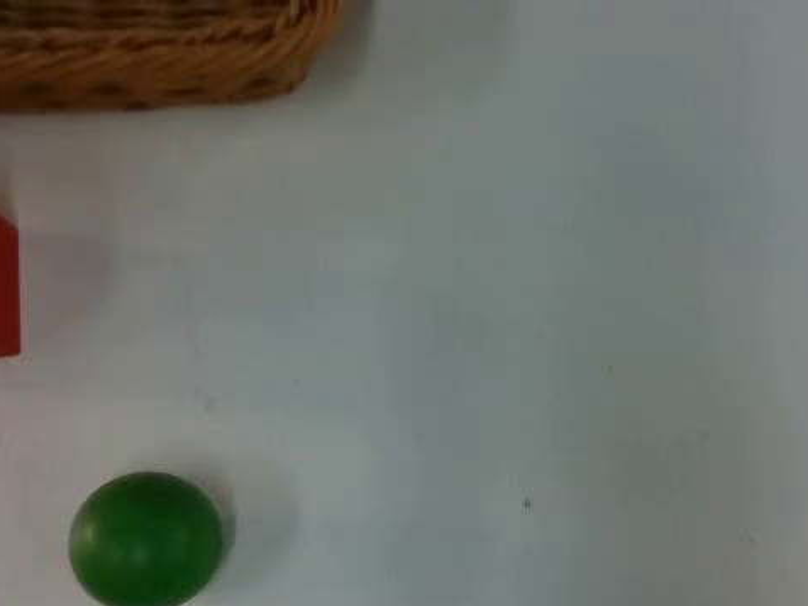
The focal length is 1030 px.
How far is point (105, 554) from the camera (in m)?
0.311
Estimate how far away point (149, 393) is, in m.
0.360
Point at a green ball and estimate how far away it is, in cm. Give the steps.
Location: (144, 539)
Endpoints: (108, 481), (184, 602)
Size in pixels = sqrt((184 - 108)**2 + (602 - 481)**2) = 143 px
Actual size ~ 4.4 cm
Distance from the camera = focal length * actual size / size in pixels = 1030 * 4.4 / 143 = 31.7 cm
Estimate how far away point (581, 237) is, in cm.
37.1
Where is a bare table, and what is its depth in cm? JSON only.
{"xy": [727, 425], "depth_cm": 35.6}
